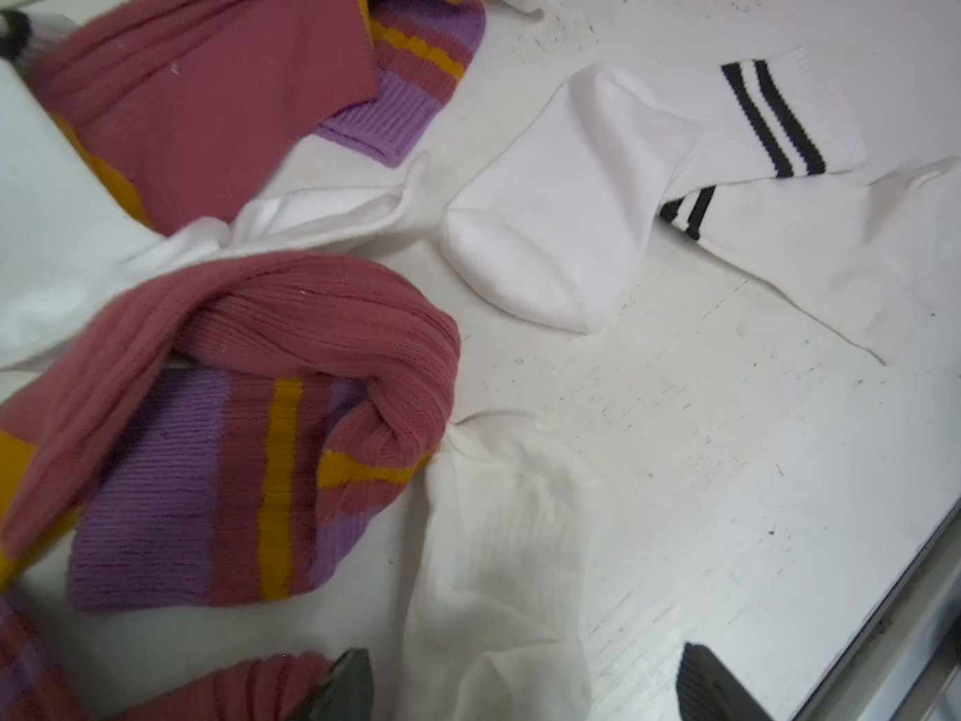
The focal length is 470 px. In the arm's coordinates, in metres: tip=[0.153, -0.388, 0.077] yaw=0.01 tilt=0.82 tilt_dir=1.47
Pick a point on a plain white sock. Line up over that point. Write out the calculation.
Plain white sock: at (503, 574)
Where the gripper would land: (509, 644)
Error right in the picture ≈ -0.001 m
Error up in the picture ≈ 0.019 m
Picture right, in the arm's axes = (cos(yaw), sin(yaw)) = (cos(0.01), sin(0.01)) = (1.000, 0.010)
Picture up, in the arm's axes = (-sin(yaw), cos(yaw)) = (-0.010, 1.000)
Move = error right × picture right + error up × picture up = -0.001 × (1.000, 0.010) + 0.019 × (-0.010, 1.000) = (-0.001, 0.019) m
Goal = tip + move = (0.153, -0.388) + (-0.001, 0.019) = (0.152, -0.369) m
Distance to move = √((-0.001)² + 0.019²) = 0.019 m
Lined up before moving (within 0.02 m)? 0.019 < 0.02, so yes
